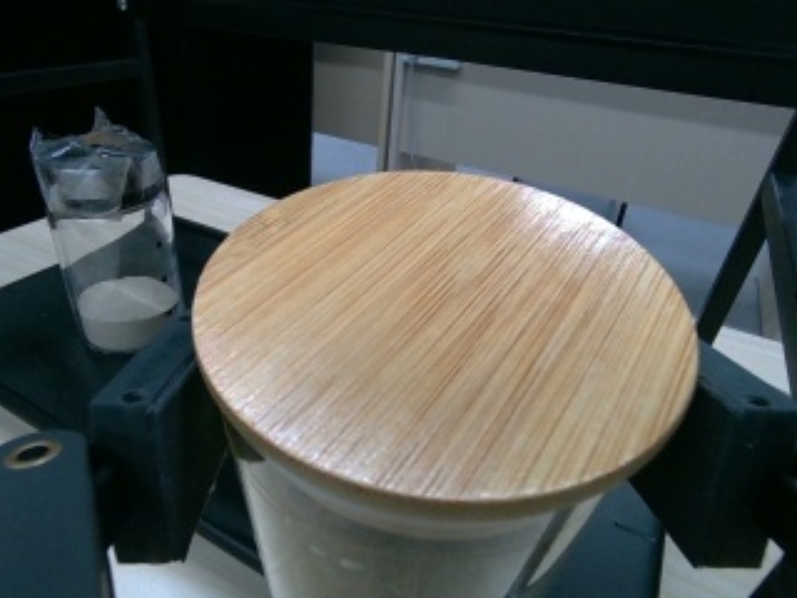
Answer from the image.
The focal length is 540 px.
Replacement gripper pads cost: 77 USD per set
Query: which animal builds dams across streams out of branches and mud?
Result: The beaver.
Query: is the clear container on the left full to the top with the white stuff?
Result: No, only partly filled.
Query: Quick check: width of the bamboo lid at (x=444, y=330)? Use a full sentence.
Result: For the bamboo lid at (x=444, y=330), the width is 5.5 cm.
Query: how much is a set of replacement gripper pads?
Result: A set of replacement gripper pads costs 77 USD.
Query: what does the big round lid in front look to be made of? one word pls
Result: Bamboo
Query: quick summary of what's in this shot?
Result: A clear jar with a round wooden lid sits between two dark gripper fingers, with another clear container holding something white behind it on the left.
